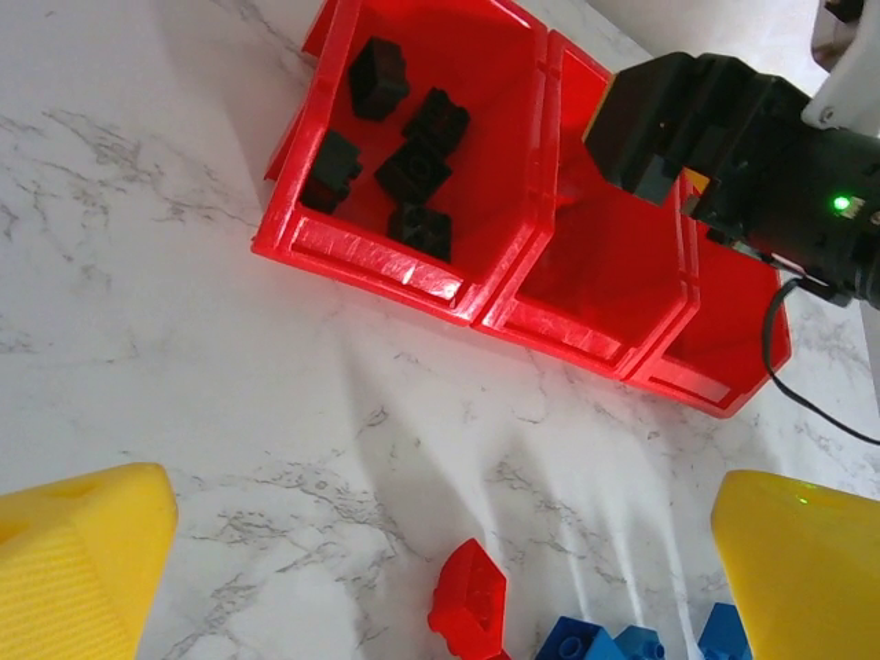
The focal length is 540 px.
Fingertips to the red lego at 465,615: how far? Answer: 181 mm.
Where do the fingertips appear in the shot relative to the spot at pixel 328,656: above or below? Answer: Above.
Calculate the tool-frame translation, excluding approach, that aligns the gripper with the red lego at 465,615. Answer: 10 mm right, 162 mm down.
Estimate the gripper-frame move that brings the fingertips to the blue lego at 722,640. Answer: 189 mm right, 289 mm down, 145 mm forward.
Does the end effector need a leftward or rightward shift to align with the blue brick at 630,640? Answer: Right.
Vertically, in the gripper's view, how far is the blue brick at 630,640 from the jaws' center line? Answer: 253 mm down.
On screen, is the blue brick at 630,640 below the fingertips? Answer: Yes.
